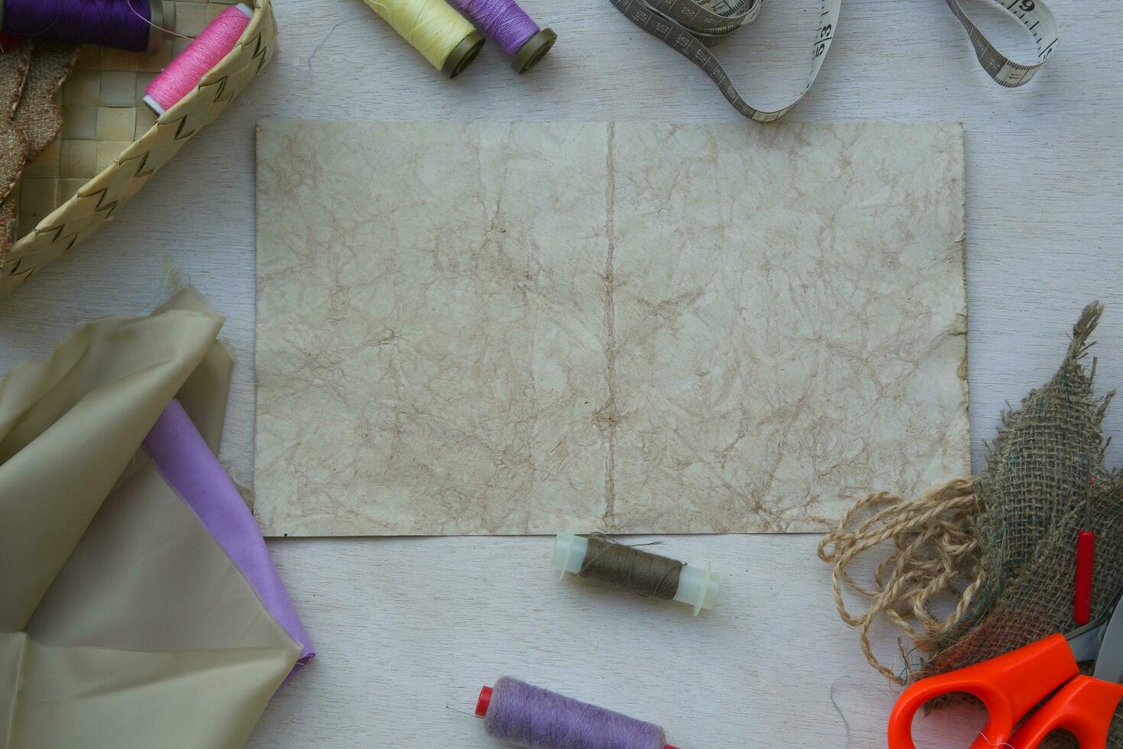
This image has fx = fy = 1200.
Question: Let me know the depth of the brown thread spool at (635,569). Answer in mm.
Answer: 448 mm

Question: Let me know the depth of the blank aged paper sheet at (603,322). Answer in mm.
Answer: 469 mm

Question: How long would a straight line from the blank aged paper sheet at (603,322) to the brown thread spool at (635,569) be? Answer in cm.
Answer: 9.6 cm

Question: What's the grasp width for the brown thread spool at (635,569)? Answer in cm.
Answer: 1.6 cm

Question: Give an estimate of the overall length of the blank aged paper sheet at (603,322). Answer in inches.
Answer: 10.8 in

